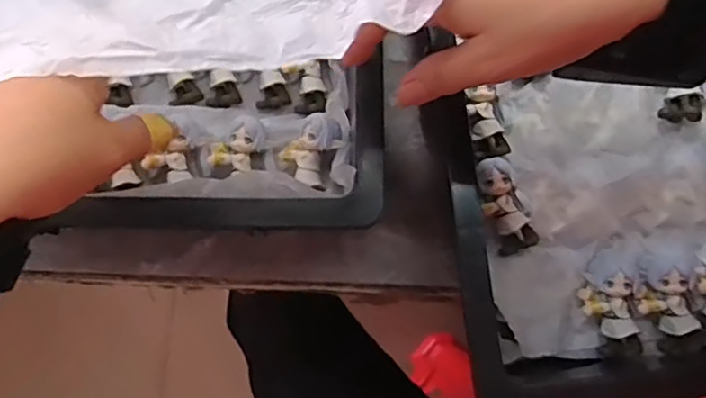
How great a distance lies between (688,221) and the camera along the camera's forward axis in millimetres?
403

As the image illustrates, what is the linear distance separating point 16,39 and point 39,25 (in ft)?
0.040

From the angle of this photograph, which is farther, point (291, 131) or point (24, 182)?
point (291, 131)

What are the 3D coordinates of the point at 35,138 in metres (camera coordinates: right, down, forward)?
(-0.120, -0.023, 0.219)

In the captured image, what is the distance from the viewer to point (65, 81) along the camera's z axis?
0.231m

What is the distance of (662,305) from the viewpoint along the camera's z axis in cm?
37.1

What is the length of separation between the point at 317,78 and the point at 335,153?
2.75 inches

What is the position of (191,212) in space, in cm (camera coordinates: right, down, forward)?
(-9.3, 0.8, 33.4)

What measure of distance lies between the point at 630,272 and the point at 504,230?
7.9cm

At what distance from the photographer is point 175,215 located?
33.3 cm

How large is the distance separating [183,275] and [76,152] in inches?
7.92

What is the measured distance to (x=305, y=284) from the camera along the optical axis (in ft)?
1.403

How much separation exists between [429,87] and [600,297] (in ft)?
0.617

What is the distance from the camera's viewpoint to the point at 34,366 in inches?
49.59

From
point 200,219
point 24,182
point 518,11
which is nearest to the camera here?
point 24,182

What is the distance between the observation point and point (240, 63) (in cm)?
25.0

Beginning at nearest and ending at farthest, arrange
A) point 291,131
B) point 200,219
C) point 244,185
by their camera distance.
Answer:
point 200,219 → point 244,185 → point 291,131

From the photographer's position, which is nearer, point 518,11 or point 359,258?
point 518,11

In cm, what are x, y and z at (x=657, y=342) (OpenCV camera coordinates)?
(19.7, 9.3, 38.6)

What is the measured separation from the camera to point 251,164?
39.6 cm

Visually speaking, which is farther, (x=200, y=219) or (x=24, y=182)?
(x=200, y=219)

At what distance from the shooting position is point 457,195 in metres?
0.352

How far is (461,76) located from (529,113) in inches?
6.30
